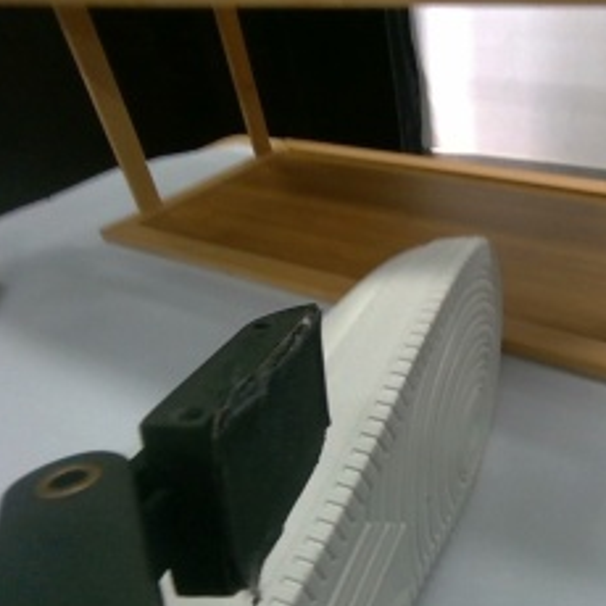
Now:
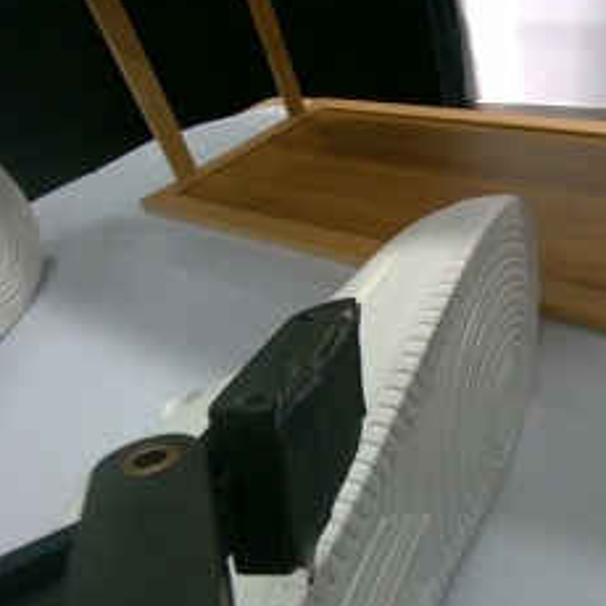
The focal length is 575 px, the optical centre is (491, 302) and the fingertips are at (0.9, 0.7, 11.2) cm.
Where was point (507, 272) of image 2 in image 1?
[477, 307]
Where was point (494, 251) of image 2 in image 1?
[467, 286]
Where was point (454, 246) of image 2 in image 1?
[434, 279]
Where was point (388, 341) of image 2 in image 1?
[375, 361]
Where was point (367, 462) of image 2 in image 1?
[358, 469]
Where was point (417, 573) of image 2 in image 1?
[392, 582]
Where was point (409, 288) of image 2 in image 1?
[394, 314]
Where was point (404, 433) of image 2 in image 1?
[389, 445]
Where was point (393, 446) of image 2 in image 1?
[380, 455]
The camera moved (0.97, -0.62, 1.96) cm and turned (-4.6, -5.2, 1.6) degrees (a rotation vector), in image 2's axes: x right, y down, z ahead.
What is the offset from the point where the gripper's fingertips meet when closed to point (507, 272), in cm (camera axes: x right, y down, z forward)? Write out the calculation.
Match in image 1: (477, 307)
Lens distortion: small
Without the rotation = (477, 307) rotated by (4.6, 5.2, -1.6) degrees = (529, 260)
Shift in x = 529 - 507 = 22 px
Pixels from centre = 529 - 491 = 38 px
Depth = (focal length * move right - pixels from centre * move ahead) / shift = (575 * 0.97 - 38 * 1.96) / 22 = (557.75 - 74.48) / 22 = 483.27 / 22 = 22.0 cm
Right of the camera = (x - centre x) * depth / focal length = (507 - 491) * 22.0 / 575 = 0.6 cm
Down from the camera = (y - centre y) * depth / focal length = (272 - 302) * 22.0 / 575 = -1.1 cm
Offset = (right, down, depth) - fingertips = (0.6, -1.1, 22.0) - (0.9, 0.7, 11.2) = (-0.3, -1.8, 10.8) cm
Between the fingers? no
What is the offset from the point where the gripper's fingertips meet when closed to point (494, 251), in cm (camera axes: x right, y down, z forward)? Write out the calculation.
Match in image 1: (467, 286)
Lens distortion: small
Without the rotation = (467, 286) rotated by (4.6, 5.2, -1.6) degrees = (518, 240)
Shift in x = 518 - 494 = 24 px
Pixels from centre = 518 - 491 = 27 px
Depth = (focal length * move right - pixels from centre * move ahead) / shift = (575 * 0.97 - 27 * 1.96) / 24 = (557.75 - 52.92) / 24 = 504.83 / 24 = 21.0 cm
Right of the camera = (x - centre x) * depth / focal length = (494 - 491) * 21.0 / 575 = 0.1 cm
Down from the camera = (y - centre y) * depth / focal length = (251 - 302) * 21.0 / 575 = -1.9 cm
Offset = (right, down, depth) - fingertips = (0.1, -1.9, 21.0) - (0.9, 0.7, 11.2) = (-0.8, -2.6, 9.8) cm
Between the fingers? no
